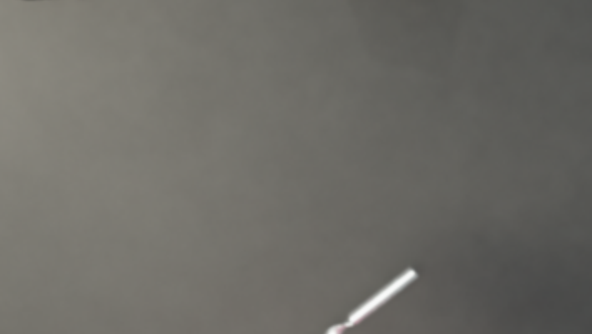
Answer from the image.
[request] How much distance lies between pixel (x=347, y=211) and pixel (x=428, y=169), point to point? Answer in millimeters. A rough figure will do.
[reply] 33
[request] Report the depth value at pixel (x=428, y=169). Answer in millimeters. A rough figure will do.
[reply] 260
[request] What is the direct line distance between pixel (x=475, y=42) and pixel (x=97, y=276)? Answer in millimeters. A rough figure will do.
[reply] 161
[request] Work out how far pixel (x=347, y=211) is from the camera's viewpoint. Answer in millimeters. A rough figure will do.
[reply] 264
